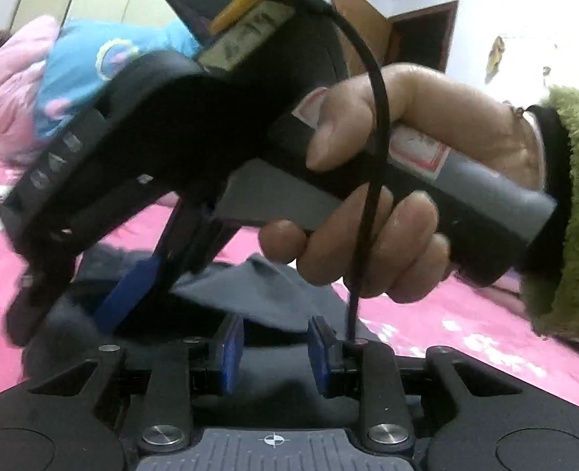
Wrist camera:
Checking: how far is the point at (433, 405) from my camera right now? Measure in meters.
About 0.080 meters from the camera.

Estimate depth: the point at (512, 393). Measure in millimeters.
I'd say 69 millimeters.

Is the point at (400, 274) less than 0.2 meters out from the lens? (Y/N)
Y

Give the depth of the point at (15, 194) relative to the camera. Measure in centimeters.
Roughly 9.3 centimeters.

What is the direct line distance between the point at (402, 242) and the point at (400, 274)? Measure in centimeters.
About 1.4 centimeters.

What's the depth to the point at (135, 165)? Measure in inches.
Approximately 4.4 inches.

